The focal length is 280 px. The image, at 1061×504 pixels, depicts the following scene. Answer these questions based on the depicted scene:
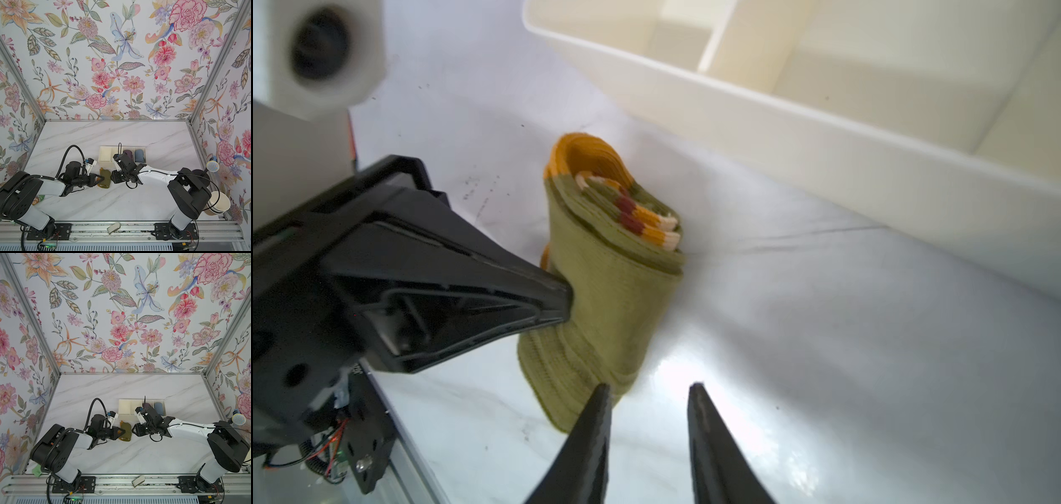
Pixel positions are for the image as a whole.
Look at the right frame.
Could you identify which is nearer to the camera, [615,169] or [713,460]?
[713,460]

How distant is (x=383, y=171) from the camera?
13.3 centimetres

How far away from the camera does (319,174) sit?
10.7 centimetres

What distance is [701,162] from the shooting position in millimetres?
138

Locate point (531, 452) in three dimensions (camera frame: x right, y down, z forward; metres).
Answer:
(-0.074, 0.129, 0.181)

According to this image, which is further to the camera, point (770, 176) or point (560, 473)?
point (770, 176)

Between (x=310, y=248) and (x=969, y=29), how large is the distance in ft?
0.74

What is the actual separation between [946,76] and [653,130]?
0.11 meters

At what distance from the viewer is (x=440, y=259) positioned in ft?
0.35

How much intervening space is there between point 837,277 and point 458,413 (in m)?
0.27

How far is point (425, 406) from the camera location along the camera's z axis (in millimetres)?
236

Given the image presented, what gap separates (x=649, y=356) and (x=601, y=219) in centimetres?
8.1

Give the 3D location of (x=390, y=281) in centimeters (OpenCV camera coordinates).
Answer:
(-9.1, 1.4, 10.0)

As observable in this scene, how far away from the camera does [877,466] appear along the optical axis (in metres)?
0.10

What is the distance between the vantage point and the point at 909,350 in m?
0.10

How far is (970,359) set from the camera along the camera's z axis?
0.10 metres

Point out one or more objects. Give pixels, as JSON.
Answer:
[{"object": "white divided tray", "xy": [821, 144]}]

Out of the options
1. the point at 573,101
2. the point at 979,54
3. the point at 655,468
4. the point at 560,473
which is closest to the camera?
the point at 560,473
